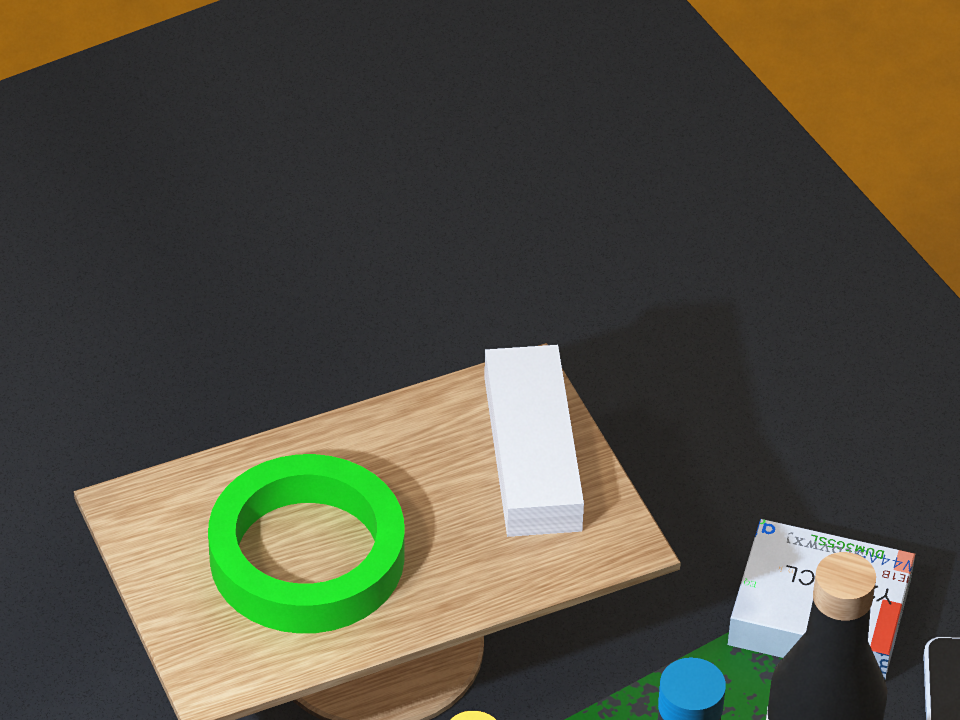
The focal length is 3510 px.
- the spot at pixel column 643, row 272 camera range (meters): 2.20
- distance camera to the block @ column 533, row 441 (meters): 1.93
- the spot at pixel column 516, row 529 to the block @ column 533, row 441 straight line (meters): 0.05
